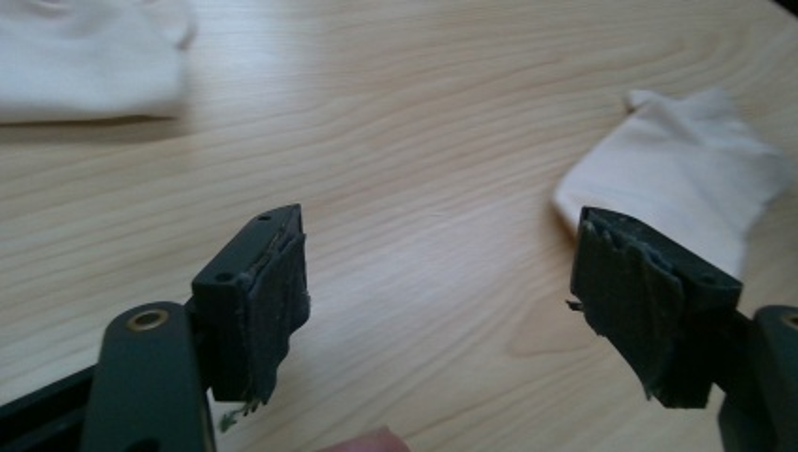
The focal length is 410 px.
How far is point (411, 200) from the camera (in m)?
0.165
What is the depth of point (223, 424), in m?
0.092
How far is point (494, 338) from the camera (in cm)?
14.1
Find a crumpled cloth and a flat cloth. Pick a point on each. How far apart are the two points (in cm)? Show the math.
Crumpled cloth: pixel (89, 61), depth ~ 14.6 cm
Flat cloth: pixel (682, 193), depth ~ 20.8 cm
Gap across the image ~ 26.0 cm
Depth gap = 20.8 - 14.6 = 6.2 cm
Total distance = sqrt(gap across the image**2 + depth gap**2) = sqrt(26.0**2 + 6.2**2) = 26.7 cm
